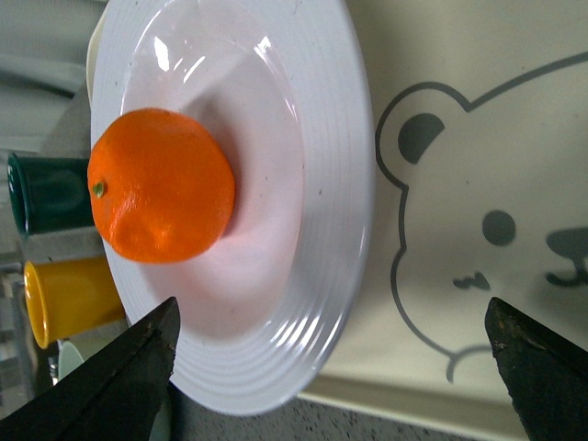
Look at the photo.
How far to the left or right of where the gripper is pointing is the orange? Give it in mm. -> left 63 millimetres
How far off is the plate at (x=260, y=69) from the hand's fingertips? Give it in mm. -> roughly 112 millimetres
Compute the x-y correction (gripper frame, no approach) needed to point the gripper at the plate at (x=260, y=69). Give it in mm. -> left 23 millimetres and up 49 millimetres
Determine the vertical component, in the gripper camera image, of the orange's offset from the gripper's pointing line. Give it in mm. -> up 9 millimetres
